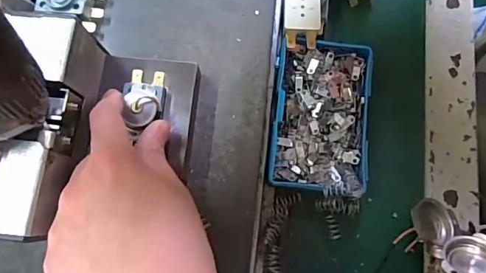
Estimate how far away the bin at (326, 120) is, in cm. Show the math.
Opposite edges: (324, 40), (314, 191)
True size ~ 11.6 cm
Size in the image = sqrt((324 - 314)**2 + (191 - 40)**2) = 151 px
Focal length ~ 440 px
Depth = focal length * true size / size in the image = 440 * 11.6 / 151 = 33.8 cm
